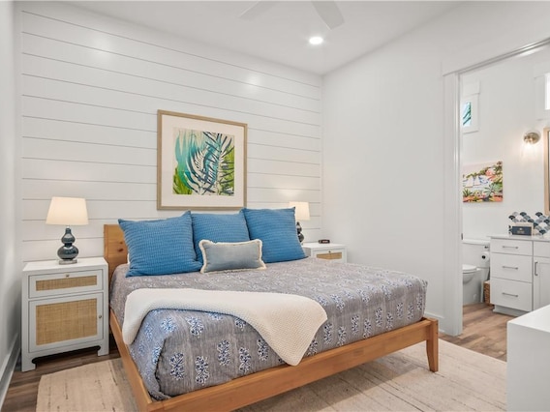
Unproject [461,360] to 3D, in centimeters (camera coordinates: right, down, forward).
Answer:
(135, 112, 254)

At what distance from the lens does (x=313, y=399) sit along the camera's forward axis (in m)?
2.04

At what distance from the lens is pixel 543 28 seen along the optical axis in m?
2.47

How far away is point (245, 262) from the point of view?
9.24 ft

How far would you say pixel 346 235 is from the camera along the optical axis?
4219 mm

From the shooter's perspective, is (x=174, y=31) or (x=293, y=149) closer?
(x=174, y=31)

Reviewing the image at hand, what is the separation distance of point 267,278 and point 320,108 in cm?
283

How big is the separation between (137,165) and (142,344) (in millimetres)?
2117

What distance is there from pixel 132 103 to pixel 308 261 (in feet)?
7.24

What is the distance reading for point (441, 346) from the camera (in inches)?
111

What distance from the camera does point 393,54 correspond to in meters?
3.63

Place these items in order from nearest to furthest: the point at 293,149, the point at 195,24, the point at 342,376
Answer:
the point at 342,376 → the point at 195,24 → the point at 293,149

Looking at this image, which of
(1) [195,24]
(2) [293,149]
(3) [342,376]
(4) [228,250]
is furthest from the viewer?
(2) [293,149]

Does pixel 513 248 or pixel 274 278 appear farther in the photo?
pixel 513 248

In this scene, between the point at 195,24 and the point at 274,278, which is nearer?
the point at 274,278

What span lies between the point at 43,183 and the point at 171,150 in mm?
1115

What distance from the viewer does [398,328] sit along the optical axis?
2.26 meters

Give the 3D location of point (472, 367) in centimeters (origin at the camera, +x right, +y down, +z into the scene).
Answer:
(137, 112, 243)

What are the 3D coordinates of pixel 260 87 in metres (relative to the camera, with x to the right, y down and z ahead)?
(-0.16, -1.38, 4.10)

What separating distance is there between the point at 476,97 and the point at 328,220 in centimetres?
258

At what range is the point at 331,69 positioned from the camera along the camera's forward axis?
4370 mm

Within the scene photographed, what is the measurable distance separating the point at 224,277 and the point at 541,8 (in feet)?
9.81

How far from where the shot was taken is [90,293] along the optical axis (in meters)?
2.68
